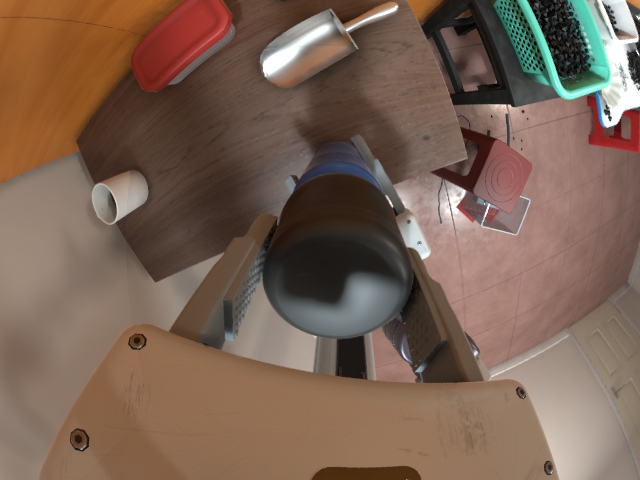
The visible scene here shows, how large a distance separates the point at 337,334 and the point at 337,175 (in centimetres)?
8.6

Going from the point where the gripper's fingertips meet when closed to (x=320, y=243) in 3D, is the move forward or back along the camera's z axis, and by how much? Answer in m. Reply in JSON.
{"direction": "back", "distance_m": 0.054}

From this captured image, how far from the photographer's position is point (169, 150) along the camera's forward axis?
364 millimetres

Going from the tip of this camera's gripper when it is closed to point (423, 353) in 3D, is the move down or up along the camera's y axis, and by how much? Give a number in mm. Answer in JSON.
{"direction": "down", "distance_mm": 42}

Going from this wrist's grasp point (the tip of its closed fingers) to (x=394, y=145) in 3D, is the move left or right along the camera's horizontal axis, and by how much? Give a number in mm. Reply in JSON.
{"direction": "right", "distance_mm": 102}

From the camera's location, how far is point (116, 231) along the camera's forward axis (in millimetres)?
518

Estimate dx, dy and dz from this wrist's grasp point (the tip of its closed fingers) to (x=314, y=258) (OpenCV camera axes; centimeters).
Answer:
(-1.2, 0.5, -5.1)

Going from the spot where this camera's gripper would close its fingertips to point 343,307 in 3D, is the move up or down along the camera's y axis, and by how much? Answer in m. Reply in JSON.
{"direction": "down", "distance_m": 0.028}

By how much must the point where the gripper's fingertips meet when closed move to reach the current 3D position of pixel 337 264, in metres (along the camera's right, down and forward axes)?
(-0.004, 0.008, -0.050)

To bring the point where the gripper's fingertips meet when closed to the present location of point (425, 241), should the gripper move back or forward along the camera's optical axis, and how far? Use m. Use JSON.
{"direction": "forward", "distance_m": 0.088}

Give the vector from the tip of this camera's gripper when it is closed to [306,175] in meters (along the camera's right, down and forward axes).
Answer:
(-0.021, -0.051, 0.038)

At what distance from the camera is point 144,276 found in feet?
1.879

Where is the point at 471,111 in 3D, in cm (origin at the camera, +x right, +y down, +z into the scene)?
(73.4, -62.2, 92.8)

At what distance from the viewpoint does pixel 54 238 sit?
0.327m

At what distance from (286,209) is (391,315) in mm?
76

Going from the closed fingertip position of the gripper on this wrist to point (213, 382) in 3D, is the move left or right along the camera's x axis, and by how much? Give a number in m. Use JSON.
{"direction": "left", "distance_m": 0.029}

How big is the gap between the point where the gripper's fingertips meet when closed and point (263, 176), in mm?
276

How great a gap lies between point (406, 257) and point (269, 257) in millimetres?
56

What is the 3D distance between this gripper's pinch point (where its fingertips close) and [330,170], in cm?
6.3

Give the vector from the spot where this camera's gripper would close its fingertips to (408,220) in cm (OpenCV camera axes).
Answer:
(7.6, -2.1, 8.5)
